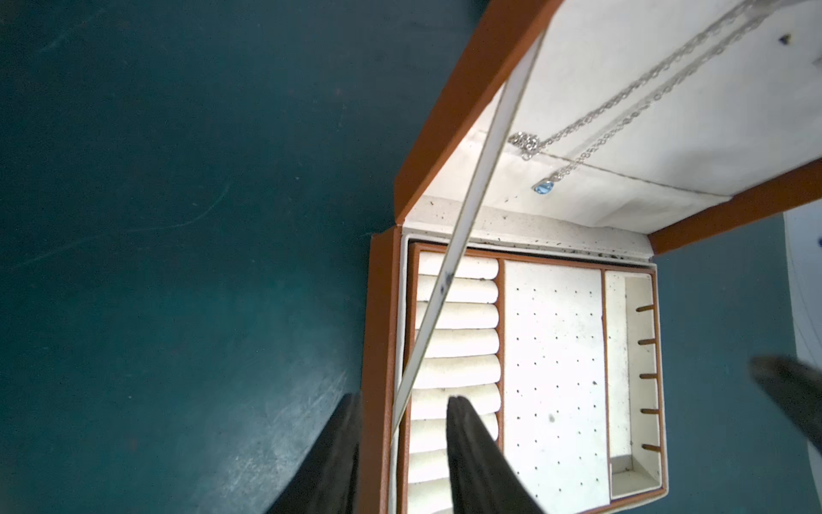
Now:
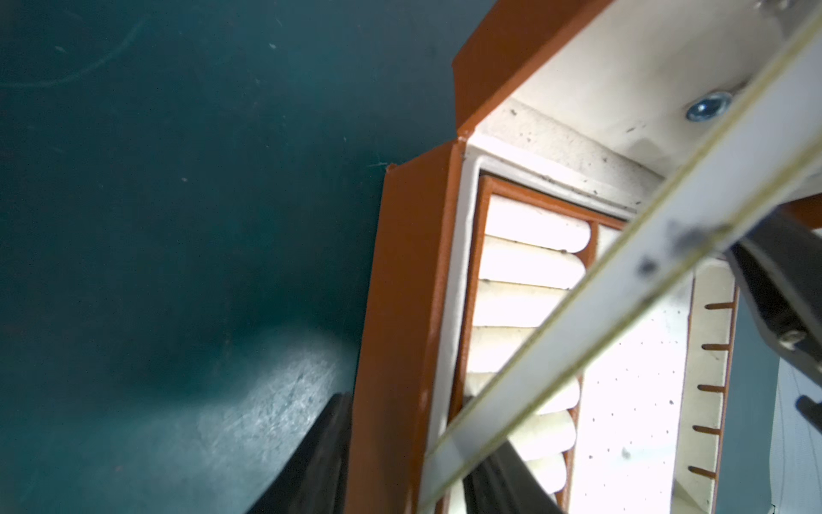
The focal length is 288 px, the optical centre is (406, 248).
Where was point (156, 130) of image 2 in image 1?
[239, 236]
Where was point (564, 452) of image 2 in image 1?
[496, 413]
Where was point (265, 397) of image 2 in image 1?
[303, 391]
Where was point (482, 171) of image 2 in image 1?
[411, 241]
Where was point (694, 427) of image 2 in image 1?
[641, 410]
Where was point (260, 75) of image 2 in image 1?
[292, 195]
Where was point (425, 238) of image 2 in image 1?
[386, 281]
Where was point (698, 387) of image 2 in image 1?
[639, 376]
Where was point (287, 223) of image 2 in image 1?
[311, 279]
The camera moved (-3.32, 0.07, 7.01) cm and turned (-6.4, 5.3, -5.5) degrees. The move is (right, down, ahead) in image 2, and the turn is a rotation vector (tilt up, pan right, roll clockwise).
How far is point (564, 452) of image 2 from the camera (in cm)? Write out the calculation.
In image 1: (496, 413)
Lens distortion: small, but non-square pixels can throw off triangulation
Estimated depth ≈ 11.3 cm
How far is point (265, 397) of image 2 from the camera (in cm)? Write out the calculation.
In image 1: (303, 391)
Lens distortion: small, but non-square pixels can throw off triangulation
Estimated depth ≈ 12.0 cm
